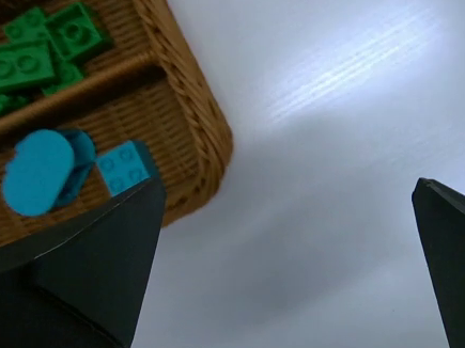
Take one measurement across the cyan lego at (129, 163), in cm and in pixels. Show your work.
True span ≈ 3.5 cm
Edges: (103, 176), (150, 155)
Span in the image = sqrt((150 - 103)^2 + (176 - 155)^2) = 51 px
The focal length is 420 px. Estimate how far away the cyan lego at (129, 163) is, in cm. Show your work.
Distance from the camera = focal length * true span / span in the image = 420 * 3.5 / 51 = 28.8 cm
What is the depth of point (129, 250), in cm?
11.8
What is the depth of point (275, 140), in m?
0.324
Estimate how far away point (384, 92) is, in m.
0.322
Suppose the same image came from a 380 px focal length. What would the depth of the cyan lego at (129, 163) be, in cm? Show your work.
Distance from the camera = focal length * true span / span in the image = 380 * 3.5 / 51 = 26.1 cm
